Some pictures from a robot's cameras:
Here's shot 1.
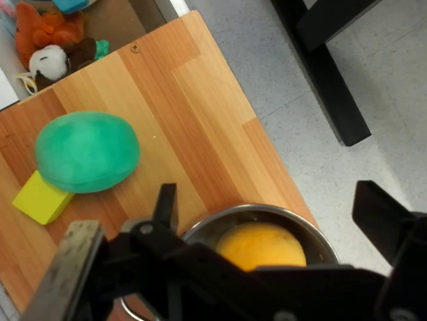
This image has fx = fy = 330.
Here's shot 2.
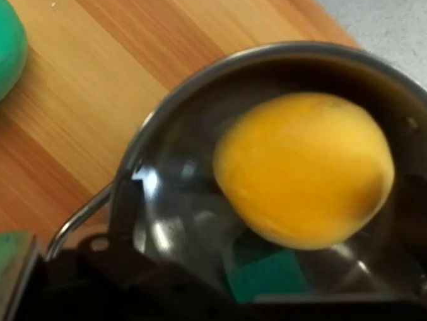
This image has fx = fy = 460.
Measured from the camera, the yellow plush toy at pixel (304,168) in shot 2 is 16.6 cm away.
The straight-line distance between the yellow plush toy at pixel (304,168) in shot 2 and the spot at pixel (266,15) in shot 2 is 8.6 cm.
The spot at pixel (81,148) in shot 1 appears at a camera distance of 21.2 cm.
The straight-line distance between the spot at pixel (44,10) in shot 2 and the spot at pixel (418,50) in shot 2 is 74.8 cm.
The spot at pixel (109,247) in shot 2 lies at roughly 11.3 cm from the camera.
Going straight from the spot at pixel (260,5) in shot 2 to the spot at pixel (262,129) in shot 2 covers 7.4 cm.
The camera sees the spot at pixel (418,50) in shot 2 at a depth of 80.8 cm.
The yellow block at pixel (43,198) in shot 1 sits 23.9 cm from the camera.
